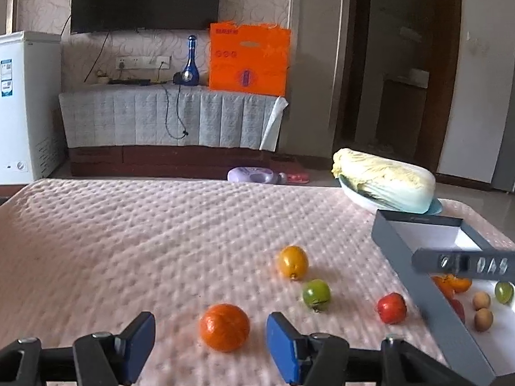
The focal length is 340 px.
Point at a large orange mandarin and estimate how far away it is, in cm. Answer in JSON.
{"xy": [223, 323], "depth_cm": 25.4}
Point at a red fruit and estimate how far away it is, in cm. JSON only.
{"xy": [391, 309], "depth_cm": 28.3}
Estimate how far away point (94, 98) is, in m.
1.62
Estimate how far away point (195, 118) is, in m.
1.70
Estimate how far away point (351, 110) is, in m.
3.18
